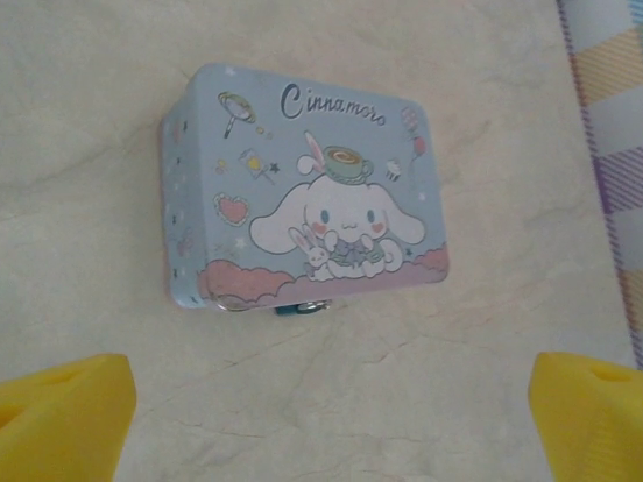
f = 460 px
**What's the camera's distance to the cartoon-printed tin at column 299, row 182? Use mm. Number only.**
256

**The cartoon-printed tin: left or right of the hand?**
left

